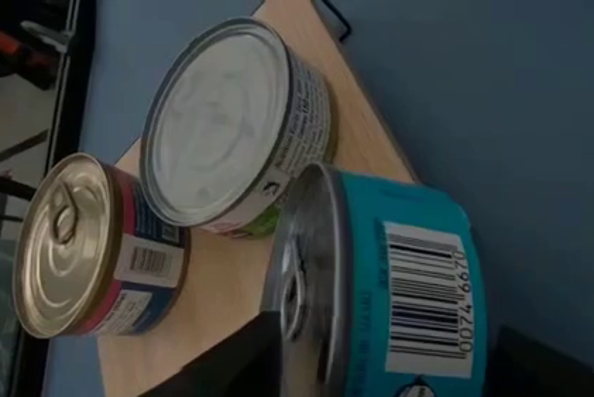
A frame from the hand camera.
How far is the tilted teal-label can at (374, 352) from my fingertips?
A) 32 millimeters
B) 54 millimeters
A
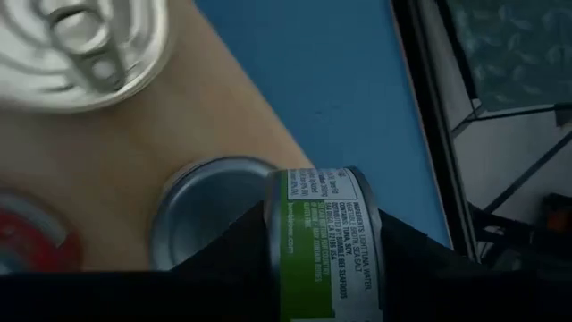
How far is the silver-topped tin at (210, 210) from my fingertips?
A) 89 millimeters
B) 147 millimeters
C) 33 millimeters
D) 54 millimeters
D
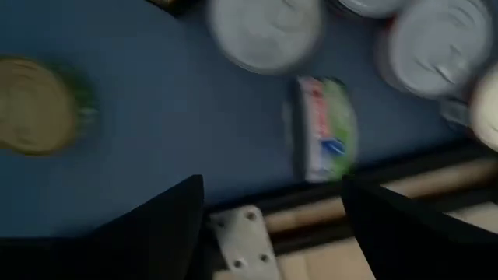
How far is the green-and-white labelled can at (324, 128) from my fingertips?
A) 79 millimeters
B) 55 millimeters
A
